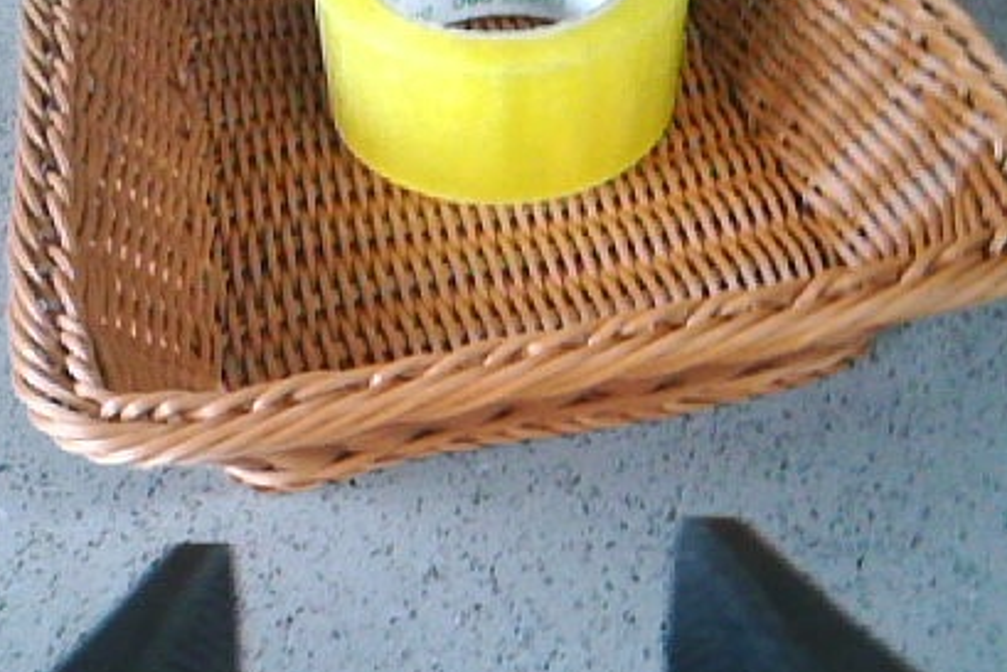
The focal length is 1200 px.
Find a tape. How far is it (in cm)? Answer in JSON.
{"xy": [523, 114], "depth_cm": 32.5}
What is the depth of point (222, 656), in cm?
10.7
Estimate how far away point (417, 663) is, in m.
0.274
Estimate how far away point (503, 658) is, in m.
0.274
